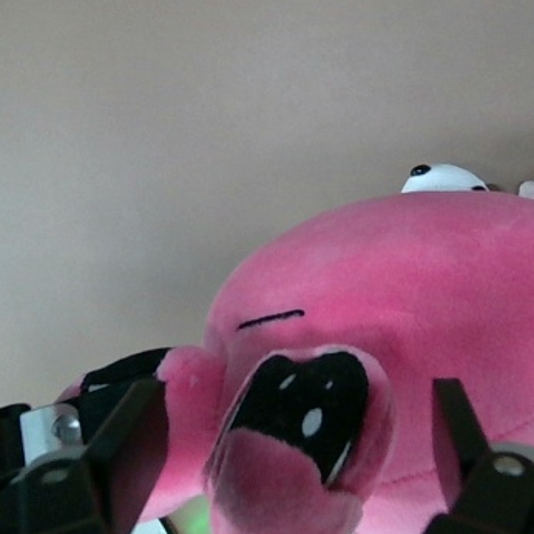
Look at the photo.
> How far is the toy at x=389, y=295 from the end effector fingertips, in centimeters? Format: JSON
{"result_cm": 4.1}
